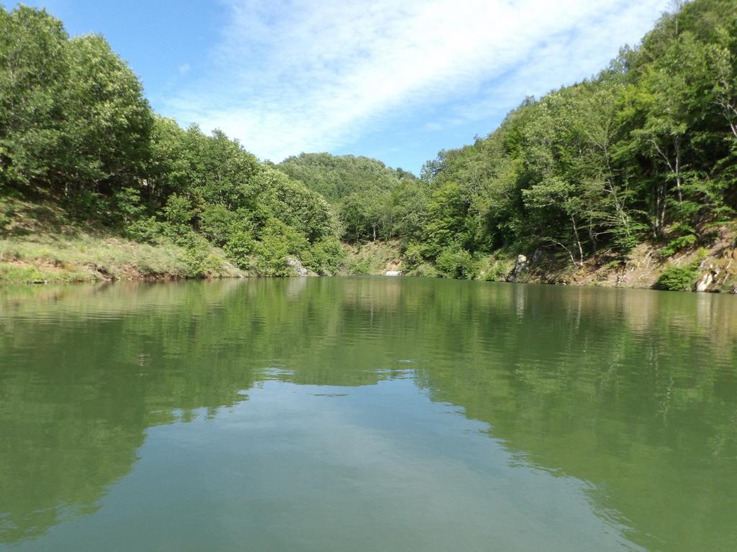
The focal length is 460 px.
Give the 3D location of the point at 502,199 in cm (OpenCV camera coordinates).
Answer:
(1889, -1079, 6481)

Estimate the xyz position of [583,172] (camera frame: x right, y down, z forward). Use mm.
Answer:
(21370, -10345, 45812)

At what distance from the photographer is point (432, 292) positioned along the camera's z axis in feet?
99.5

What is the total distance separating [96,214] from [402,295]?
27418 millimetres

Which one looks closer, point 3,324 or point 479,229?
point 3,324

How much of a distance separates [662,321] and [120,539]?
16493mm

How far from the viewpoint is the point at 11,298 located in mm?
17641

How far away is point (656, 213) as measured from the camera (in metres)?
40.8

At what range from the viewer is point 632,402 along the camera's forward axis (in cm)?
639

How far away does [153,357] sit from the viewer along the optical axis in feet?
27.3

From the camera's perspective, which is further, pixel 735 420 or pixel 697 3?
pixel 697 3

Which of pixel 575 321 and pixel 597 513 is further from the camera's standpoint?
pixel 575 321

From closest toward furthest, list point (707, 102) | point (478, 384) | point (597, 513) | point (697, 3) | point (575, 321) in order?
1. point (597, 513)
2. point (478, 384)
3. point (575, 321)
4. point (707, 102)
5. point (697, 3)

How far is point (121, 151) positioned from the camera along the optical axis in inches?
1667

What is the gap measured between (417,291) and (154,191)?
105 ft

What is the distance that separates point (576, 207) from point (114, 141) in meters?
42.9

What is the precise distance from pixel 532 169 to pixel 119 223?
44.1 meters

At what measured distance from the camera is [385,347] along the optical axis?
10.3 meters

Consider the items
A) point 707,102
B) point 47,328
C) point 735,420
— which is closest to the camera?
point 735,420

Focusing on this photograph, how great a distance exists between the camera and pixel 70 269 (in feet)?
93.6

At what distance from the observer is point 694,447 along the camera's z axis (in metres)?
4.82

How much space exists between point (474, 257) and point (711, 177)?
3340cm

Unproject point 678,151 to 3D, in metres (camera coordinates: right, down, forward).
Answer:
(25.78, -10.39, 38.31)
